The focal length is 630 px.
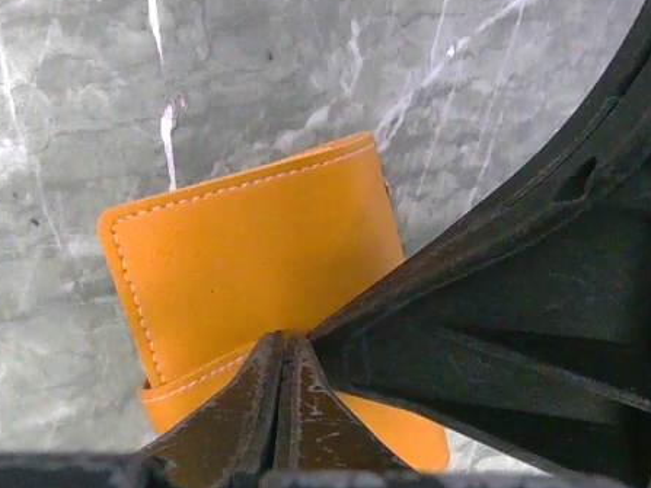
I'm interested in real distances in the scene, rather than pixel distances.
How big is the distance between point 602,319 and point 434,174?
0.083m

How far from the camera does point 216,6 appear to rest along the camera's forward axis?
16.2 cm

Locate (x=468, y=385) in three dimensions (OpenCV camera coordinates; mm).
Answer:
(31, 31, 137)

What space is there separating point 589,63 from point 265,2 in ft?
0.358

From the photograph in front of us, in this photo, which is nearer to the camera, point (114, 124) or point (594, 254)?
point (594, 254)

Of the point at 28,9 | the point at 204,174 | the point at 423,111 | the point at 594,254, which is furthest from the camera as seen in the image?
the point at 423,111

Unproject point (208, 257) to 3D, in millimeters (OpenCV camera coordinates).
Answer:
(-27, 3, 146)

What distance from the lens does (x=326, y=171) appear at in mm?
153

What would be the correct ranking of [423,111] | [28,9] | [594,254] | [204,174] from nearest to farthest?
[594,254]
[28,9]
[204,174]
[423,111]

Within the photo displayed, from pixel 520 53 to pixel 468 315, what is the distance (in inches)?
4.09

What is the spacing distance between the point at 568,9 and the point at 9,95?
0.538ft

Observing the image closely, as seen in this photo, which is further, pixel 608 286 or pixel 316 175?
pixel 316 175

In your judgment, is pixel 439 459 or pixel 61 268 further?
pixel 439 459

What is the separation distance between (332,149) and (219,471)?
0.096 m

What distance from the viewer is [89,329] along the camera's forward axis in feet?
0.535

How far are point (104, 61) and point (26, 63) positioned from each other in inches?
0.69

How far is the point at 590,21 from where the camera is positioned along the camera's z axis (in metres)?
0.204

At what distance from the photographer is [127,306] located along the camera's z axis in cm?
14.2

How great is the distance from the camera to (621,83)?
116 millimetres

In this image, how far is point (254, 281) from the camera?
0.151 meters

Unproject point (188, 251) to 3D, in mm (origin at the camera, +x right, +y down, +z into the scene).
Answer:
(-32, 2, 144)

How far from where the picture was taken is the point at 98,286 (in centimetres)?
16.2

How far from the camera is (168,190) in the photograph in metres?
0.165
